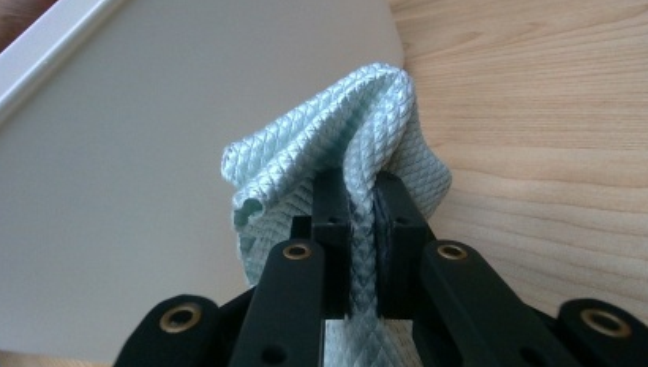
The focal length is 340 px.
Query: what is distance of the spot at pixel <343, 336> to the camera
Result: 8.3cm.
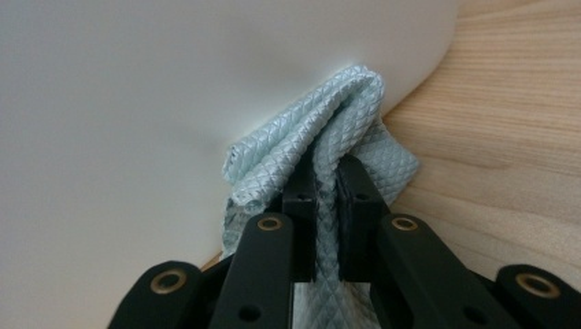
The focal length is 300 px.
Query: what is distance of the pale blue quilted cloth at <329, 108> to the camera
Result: 9.4cm.
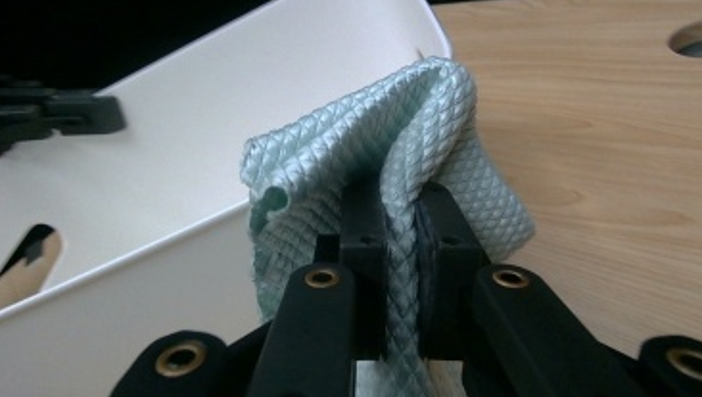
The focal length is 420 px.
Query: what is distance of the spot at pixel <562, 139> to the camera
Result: 27.8cm.
